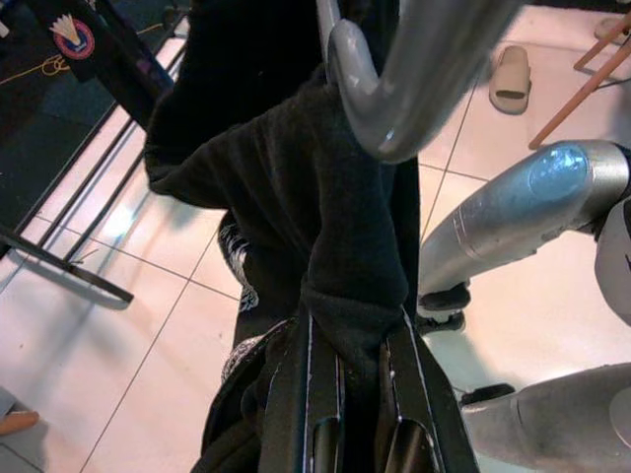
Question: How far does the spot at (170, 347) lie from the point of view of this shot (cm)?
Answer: around 93.0 cm

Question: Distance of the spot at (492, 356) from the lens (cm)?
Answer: around 85.6 cm

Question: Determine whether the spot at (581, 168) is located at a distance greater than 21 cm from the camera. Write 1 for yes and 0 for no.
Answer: 1

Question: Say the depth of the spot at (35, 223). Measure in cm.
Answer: around 115.9 cm

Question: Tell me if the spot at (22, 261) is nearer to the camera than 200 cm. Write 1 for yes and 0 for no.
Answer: 1

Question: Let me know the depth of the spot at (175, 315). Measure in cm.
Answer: around 96.3 cm

